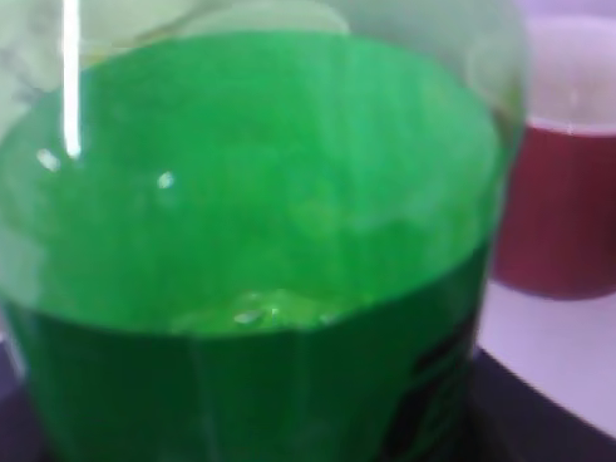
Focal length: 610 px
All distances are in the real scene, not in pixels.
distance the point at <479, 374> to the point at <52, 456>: 5.6 cm
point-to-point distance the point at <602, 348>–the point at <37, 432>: 21.9 cm
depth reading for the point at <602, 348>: 23.9 cm
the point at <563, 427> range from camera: 7.6 cm
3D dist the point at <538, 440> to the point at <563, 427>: 0.5 cm
